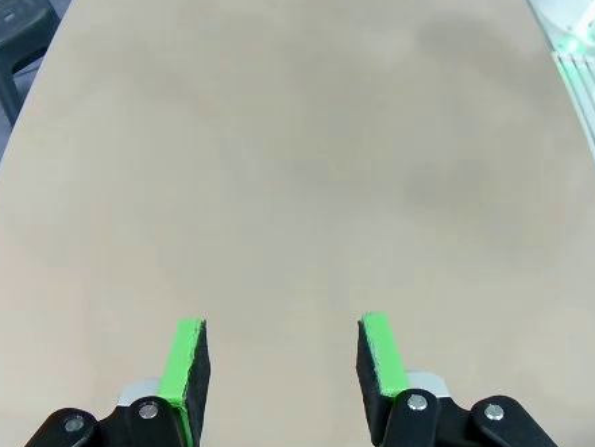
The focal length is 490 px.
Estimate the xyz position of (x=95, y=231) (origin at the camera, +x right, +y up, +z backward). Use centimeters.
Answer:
(-17.0, -0.7, -38.7)

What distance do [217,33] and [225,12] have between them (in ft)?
0.122

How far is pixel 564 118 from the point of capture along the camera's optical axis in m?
0.467

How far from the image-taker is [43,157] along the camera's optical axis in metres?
0.422

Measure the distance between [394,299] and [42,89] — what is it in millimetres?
413

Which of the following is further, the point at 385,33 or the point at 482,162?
the point at 385,33

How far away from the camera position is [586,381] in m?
0.338

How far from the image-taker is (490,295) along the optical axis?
0.373 metres

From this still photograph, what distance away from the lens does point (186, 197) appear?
40.5cm

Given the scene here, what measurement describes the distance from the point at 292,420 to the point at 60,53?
457mm

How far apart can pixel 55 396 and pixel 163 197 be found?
0.609 feet

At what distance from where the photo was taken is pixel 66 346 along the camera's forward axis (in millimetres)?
340

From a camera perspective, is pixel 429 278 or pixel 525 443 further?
pixel 429 278

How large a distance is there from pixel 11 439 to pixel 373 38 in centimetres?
51.6

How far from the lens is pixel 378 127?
447 mm

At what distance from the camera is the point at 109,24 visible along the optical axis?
1.680ft

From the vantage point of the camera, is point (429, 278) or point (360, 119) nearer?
point (429, 278)

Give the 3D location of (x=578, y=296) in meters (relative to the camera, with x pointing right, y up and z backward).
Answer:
(0.243, -0.064, -0.373)

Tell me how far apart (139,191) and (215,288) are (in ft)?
0.371

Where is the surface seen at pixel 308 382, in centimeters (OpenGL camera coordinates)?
(0.8, -11.4, -33.7)

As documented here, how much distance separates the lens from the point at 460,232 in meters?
0.398

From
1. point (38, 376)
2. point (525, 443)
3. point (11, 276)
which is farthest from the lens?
point (11, 276)

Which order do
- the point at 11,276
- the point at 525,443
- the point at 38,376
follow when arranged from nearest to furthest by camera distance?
1. the point at 525,443
2. the point at 38,376
3. the point at 11,276
